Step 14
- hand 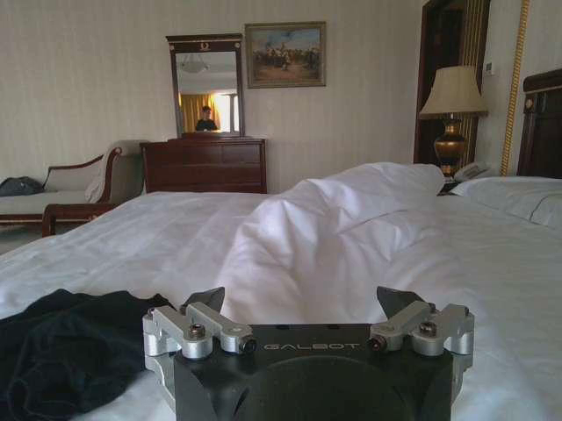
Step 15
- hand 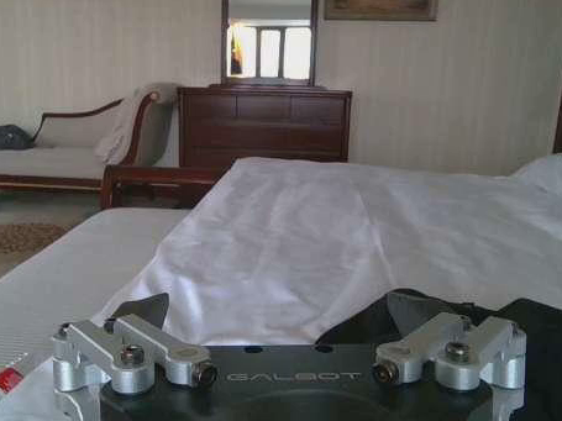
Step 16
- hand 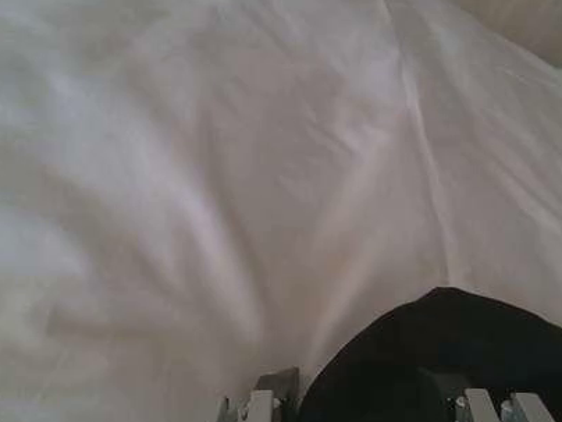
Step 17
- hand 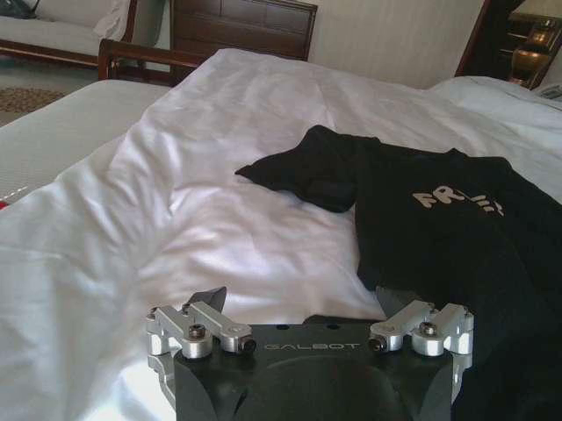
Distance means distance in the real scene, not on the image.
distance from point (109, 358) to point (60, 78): 3.30 metres
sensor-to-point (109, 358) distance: 0.26 metres
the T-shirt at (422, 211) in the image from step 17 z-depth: 0.48 metres
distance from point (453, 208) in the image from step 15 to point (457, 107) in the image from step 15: 2.64 metres
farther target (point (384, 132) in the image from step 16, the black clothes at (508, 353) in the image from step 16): point (384, 132) in the image from step 16
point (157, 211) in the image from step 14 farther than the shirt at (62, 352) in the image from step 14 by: 0.97 metres
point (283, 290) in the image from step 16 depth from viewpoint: 0.23 metres
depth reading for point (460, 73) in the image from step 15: 3.53 metres
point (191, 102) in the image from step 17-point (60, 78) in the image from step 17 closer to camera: point (191, 102) in the image from step 17
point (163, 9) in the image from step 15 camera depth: 3.47 metres
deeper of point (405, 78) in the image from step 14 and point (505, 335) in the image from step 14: point (405, 78) in the image from step 14
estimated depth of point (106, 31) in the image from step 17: 2.63 metres
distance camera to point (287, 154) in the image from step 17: 0.58 metres
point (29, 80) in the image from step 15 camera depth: 3.61 metres
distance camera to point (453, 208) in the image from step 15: 1.21 metres
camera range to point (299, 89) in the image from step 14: 3.47 metres
